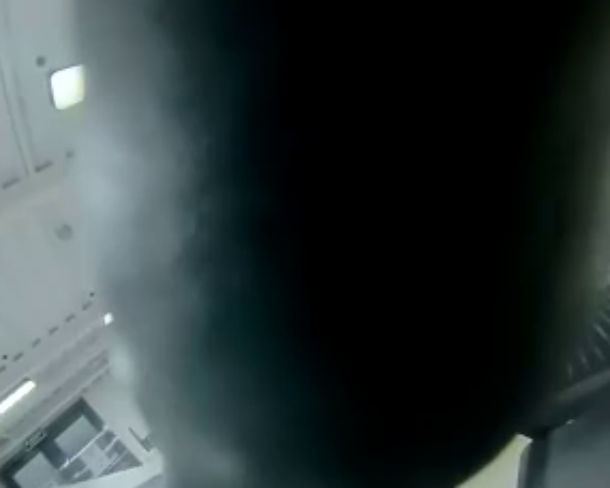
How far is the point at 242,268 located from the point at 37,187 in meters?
2.644

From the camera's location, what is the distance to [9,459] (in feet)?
10.359

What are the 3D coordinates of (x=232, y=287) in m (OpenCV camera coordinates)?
(-0.012, 0.007, 0.054)

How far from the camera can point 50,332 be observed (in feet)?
10.274

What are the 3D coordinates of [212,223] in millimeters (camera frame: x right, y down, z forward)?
(-16, -4, 55)

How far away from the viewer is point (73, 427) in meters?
3.984

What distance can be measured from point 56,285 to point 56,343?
0.941 meters

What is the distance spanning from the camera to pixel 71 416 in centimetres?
404.8

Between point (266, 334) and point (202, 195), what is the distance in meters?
0.027

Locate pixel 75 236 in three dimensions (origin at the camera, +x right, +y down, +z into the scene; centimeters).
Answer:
(-217.8, -15.3, 268.3)

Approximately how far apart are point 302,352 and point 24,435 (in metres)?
5.880

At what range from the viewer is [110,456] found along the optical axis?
3.962m

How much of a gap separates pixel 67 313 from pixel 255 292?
4369 mm

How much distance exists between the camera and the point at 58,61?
1603 millimetres

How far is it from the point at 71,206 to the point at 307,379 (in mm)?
3142

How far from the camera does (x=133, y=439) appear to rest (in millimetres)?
4215

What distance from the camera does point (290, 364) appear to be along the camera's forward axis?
0.053 meters

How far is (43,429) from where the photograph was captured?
364.0 cm
